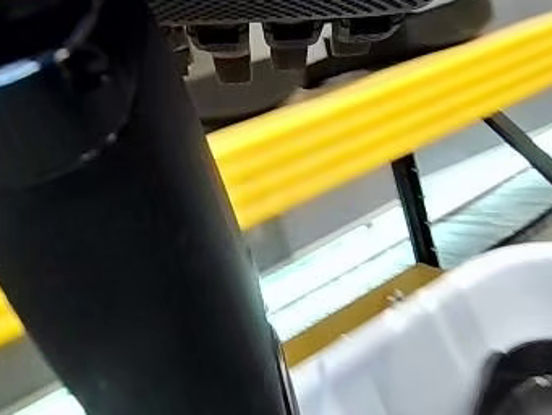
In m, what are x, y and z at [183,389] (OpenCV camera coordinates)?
(-0.014, 0.027, 0.073)

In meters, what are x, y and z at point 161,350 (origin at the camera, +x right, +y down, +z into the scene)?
(-0.016, 0.020, 0.068)

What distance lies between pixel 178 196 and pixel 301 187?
0.241 meters

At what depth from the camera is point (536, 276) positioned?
25.6cm

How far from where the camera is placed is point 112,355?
67 millimetres

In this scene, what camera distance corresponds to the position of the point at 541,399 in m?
0.236

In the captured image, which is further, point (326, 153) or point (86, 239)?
point (326, 153)

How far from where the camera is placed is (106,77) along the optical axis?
0.173 ft

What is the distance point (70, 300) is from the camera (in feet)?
0.205

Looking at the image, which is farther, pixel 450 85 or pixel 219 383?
pixel 450 85

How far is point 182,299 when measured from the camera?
0.219 feet

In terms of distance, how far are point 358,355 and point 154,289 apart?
169 millimetres

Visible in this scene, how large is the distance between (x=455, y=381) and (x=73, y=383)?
0.197 meters

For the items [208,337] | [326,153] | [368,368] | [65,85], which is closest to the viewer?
[65,85]

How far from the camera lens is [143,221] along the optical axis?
61mm

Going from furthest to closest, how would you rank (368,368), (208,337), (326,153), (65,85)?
(326,153)
(368,368)
(208,337)
(65,85)

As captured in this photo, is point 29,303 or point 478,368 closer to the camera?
point 29,303

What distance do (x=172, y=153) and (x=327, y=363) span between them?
0.554 feet

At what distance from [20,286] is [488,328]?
22.7 cm

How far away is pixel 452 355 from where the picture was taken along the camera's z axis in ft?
0.753

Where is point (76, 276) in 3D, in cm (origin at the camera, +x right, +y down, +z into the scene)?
(-2.5, 0.9, 6.1)

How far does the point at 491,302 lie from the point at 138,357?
0.217 m

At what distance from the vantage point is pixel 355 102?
0.318 m
